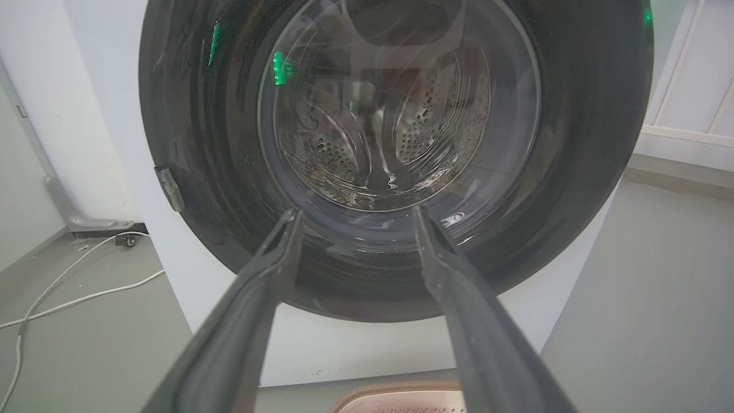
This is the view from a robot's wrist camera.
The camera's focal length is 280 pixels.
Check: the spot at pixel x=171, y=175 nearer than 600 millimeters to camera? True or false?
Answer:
true
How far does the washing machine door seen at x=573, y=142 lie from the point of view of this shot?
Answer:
295 millimeters
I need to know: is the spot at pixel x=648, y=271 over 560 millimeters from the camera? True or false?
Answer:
true
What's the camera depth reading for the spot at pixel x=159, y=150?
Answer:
263 millimeters
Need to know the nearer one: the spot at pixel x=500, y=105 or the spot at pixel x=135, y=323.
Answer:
the spot at pixel x=500, y=105
